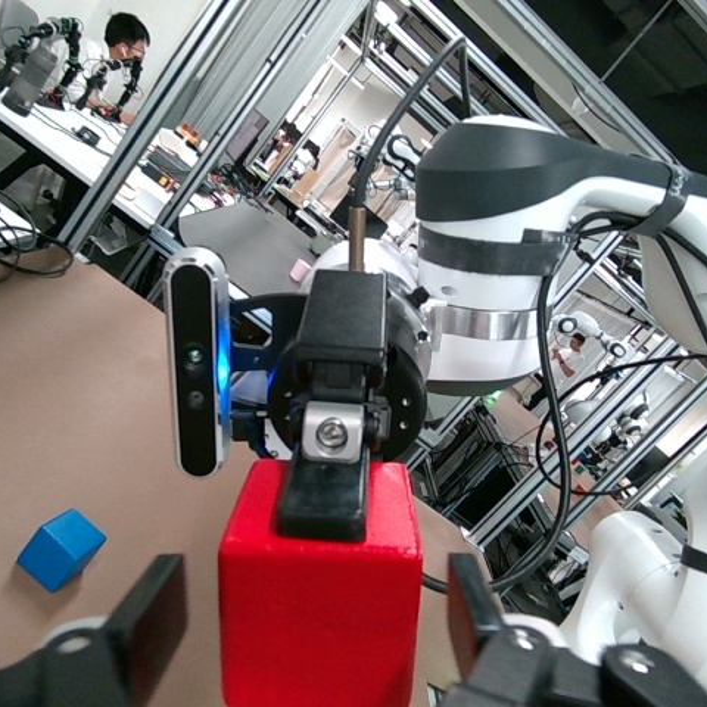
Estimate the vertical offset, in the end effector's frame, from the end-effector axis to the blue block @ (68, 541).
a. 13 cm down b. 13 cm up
a. 13 cm down

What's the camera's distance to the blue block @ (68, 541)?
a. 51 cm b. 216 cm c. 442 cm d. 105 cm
a. 51 cm

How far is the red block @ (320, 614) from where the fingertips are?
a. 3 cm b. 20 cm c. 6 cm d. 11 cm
a. 3 cm

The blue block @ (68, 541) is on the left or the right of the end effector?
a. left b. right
a. left

